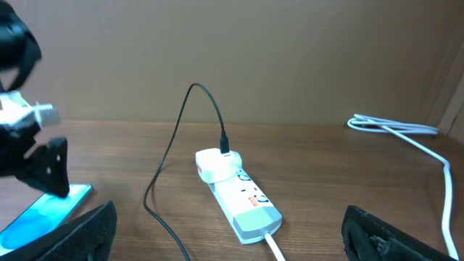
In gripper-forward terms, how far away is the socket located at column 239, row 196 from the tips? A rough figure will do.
about 8 inches
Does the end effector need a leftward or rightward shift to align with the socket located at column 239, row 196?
right
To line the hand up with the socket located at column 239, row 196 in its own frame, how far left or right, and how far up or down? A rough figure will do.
right by 1 inch and down by 6 inches
